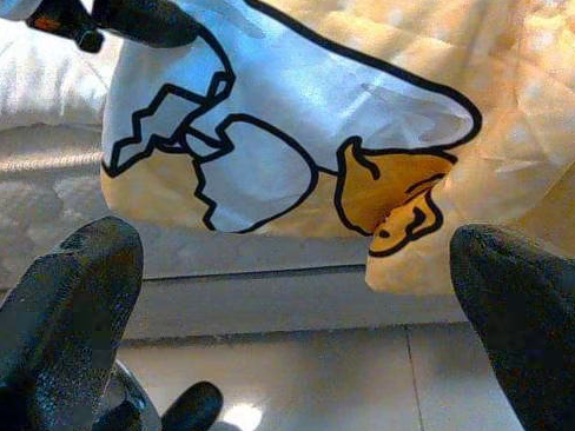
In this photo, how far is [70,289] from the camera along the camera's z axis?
0.069 meters

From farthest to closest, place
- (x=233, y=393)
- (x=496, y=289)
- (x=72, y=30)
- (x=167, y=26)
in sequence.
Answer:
(x=233, y=393)
(x=167, y=26)
(x=72, y=30)
(x=496, y=289)

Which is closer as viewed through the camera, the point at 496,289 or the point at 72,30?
the point at 496,289

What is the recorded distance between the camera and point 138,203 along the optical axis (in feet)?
1.213

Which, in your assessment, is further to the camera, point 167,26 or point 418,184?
point 418,184

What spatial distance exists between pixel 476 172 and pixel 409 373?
51.0cm

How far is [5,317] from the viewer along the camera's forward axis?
63 millimetres

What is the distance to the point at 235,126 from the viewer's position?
330 mm

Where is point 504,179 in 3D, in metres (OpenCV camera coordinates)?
(0.135, -0.023, 0.303)

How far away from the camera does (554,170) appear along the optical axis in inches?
11.41

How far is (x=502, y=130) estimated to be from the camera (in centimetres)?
29.0

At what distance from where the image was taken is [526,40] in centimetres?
27.1

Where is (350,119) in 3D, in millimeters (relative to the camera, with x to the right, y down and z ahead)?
(42, -64, 320)

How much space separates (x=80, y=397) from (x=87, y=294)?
0.050ft

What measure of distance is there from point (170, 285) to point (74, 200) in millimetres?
191

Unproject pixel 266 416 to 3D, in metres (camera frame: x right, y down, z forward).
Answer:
(-0.032, 0.308, 0.744)

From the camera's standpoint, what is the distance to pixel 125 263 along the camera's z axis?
92 mm

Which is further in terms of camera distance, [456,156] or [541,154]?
[456,156]

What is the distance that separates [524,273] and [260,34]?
255 millimetres

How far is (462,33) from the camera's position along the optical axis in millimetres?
282

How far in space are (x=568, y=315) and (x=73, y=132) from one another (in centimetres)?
37.7

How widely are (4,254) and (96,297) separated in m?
0.488

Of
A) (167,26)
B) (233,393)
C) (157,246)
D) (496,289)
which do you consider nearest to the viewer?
(496,289)
